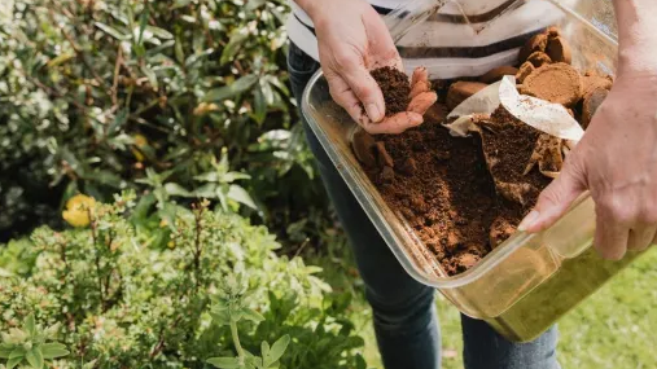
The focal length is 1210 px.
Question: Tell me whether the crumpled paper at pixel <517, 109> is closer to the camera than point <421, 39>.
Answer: yes

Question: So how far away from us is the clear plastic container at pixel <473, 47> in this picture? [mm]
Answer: 1143 mm

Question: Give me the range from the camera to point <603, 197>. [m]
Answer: 0.852 m

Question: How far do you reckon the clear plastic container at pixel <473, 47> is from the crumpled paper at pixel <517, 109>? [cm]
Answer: 17.6 cm

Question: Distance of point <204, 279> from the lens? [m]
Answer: 1.395 m

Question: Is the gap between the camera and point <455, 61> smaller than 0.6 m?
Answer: no

